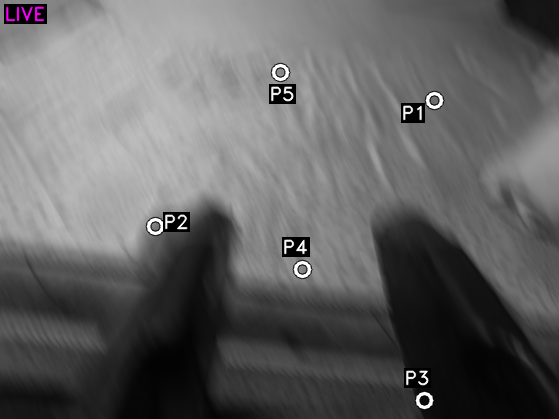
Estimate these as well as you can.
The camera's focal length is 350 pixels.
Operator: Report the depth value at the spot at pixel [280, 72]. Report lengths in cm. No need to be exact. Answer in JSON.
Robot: {"estimate_cm": 66}
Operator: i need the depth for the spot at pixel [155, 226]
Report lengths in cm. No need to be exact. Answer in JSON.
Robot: {"estimate_cm": 29}
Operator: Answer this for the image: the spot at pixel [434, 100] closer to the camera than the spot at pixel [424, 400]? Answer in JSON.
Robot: {"estimate": false}
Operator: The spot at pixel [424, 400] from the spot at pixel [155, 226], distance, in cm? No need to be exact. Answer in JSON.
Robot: {"estimate_cm": 25}
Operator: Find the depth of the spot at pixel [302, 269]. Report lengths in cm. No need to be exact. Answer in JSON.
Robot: {"estimate_cm": 32}
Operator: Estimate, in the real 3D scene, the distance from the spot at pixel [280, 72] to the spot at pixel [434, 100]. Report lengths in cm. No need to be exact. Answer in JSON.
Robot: {"estimate_cm": 29}
